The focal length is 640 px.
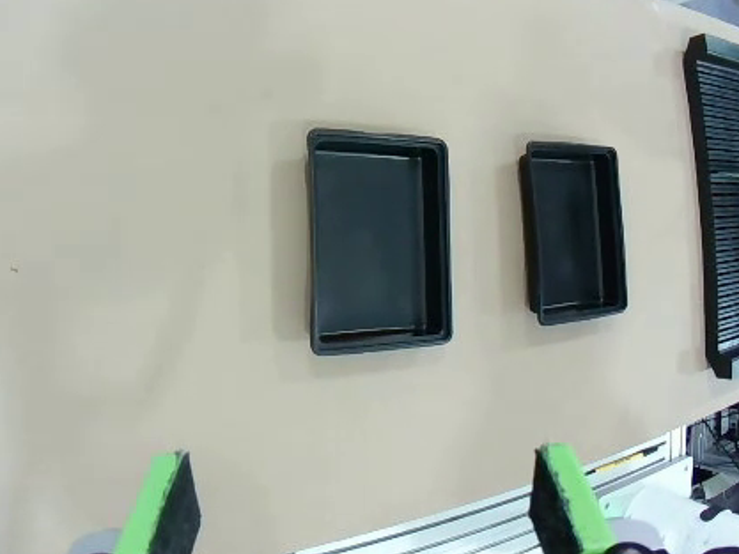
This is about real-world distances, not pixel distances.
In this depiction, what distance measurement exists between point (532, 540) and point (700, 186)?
558mm

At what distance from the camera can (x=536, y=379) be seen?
0.67m

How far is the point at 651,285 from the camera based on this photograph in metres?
0.76

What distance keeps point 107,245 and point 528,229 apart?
1.338ft

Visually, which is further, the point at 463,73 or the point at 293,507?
the point at 463,73

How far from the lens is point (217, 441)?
0.52 meters

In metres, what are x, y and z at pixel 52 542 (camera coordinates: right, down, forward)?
(-0.263, 0.222, 0.454)

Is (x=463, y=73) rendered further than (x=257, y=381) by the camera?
Yes

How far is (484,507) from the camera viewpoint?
31.94 inches

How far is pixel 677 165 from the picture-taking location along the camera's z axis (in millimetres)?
783

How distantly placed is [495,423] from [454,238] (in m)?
0.20

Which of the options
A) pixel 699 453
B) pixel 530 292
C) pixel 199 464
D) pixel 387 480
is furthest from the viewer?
pixel 699 453

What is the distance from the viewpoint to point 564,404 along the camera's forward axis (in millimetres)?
694

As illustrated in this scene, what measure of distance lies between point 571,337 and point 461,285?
0.17m

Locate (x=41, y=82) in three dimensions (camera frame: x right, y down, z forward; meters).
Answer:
(-0.262, -0.155, 0.447)

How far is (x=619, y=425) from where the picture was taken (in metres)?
0.74

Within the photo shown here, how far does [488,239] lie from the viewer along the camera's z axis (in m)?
0.64

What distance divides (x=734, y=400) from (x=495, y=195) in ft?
1.83

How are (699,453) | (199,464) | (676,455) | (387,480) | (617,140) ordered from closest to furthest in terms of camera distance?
(199,464), (387,480), (617,140), (676,455), (699,453)

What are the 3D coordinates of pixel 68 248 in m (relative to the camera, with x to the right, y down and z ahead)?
(-0.236, -0.022, 0.463)

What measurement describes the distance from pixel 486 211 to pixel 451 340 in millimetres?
136

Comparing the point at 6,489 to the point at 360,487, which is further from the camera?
the point at 360,487

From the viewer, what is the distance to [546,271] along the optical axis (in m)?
0.68
